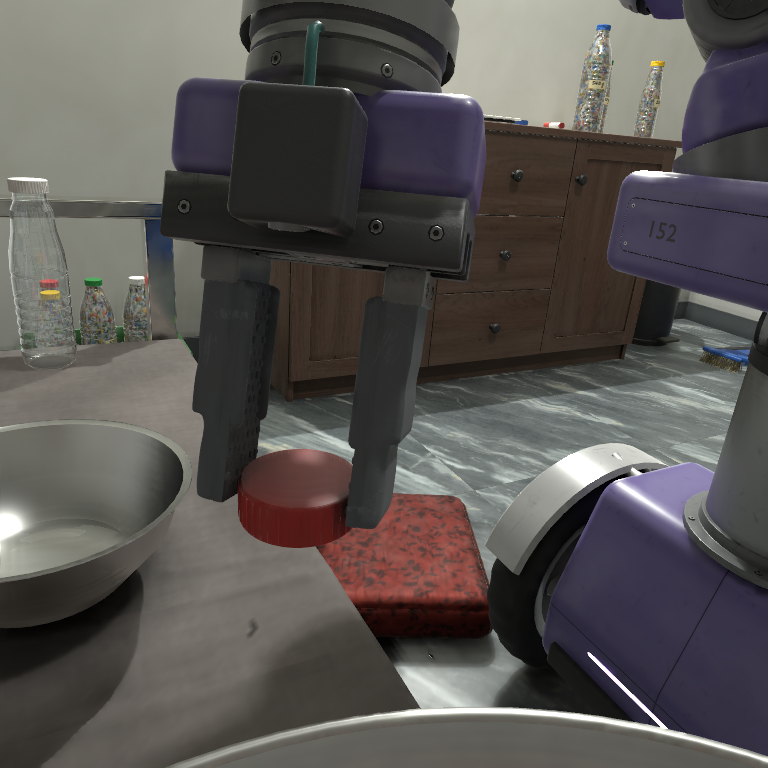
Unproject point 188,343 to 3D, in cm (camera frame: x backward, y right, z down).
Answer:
(-201.4, -63.2, -13.1)

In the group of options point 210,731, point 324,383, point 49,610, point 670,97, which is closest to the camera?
point 210,731

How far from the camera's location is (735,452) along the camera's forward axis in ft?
2.044

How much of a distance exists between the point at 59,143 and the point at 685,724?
1849 mm

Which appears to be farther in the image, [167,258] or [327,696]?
[167,258]

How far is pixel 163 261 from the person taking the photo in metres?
0.948

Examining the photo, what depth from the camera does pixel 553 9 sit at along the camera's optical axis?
2194 millimetres

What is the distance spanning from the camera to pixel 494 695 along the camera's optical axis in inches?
35.50

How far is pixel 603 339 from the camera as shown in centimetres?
231.2

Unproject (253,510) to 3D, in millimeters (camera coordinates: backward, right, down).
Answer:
(-205, -43, 42)

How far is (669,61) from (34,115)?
2.330 meters

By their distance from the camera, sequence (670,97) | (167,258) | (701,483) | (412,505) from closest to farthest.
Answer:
(701,483), (167,258), (412,505), (670,97)

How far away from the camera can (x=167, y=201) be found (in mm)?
193

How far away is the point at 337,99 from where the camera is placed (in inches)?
6.28

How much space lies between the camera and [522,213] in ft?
6.340

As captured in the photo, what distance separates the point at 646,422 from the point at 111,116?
69.25 inches

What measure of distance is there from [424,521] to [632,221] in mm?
710

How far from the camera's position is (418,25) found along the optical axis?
0.177m

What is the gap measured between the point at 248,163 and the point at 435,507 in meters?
1.090

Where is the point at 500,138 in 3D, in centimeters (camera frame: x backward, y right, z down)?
(-180.0, 33.7, -71.0)

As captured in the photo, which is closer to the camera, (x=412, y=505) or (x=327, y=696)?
(x=327, y=696)

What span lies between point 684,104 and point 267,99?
3.008 metres

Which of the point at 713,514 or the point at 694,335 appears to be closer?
the point at 713,514
